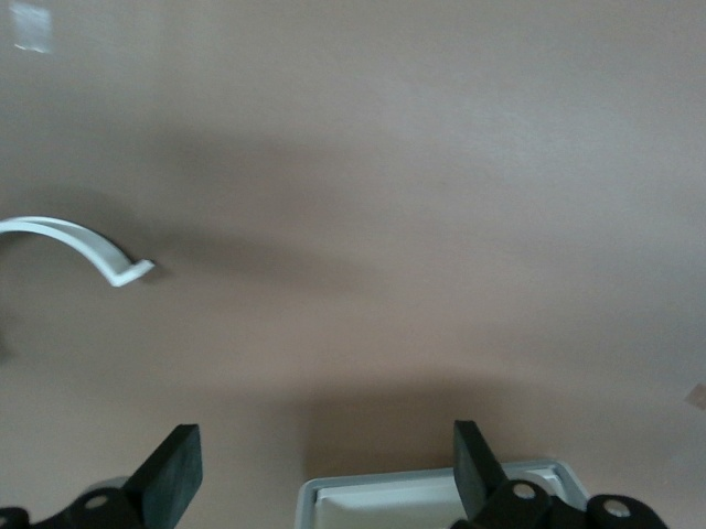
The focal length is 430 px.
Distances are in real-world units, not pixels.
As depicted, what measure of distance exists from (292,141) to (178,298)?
17.4 centimetres

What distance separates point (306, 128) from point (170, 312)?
8.09 inches

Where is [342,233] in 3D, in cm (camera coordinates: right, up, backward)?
(-1.2, 3.2, -37.4)

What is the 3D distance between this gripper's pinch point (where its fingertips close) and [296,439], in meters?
0.303

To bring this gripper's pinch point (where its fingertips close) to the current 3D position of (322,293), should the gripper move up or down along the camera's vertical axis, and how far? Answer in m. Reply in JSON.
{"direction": "up", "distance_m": 0.040}

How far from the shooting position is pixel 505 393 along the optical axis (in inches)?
17.16

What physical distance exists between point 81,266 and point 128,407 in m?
0.148

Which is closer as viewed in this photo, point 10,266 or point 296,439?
point 10,266

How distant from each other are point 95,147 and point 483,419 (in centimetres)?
44.0

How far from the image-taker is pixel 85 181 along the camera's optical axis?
0.349 m

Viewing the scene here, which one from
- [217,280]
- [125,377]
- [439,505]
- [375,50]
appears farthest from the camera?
[439,505]

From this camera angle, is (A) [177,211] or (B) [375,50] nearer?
(B) [375,50]

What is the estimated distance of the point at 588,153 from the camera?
36.3cm

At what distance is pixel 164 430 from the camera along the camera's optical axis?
42.9cm

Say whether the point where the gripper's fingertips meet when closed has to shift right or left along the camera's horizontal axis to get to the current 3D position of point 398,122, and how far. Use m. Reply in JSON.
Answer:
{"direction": "right", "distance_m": 0.045}

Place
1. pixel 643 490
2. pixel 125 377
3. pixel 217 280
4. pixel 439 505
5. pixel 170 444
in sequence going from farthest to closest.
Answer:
pixel 643 490 > pixel 439 505 > pixel 125 377 > pixel 217 280 > pixel 170 444

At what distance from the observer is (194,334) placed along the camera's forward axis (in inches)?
15.63

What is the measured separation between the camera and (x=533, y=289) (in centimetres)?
40.1

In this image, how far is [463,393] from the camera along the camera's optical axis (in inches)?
17.06

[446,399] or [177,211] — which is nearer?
[177,211]

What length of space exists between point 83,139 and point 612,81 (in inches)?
16.96

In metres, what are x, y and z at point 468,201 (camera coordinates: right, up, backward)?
(0.097, 0.059, -0.371)

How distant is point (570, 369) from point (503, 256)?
147 mm

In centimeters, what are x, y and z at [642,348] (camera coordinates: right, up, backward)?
(28.9, -8.0, -42.7)

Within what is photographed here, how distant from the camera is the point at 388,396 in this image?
0.430 m

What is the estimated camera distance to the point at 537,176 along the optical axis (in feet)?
1.206

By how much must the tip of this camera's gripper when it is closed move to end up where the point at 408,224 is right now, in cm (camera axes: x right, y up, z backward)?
(5.6, 10.2, -21.0)
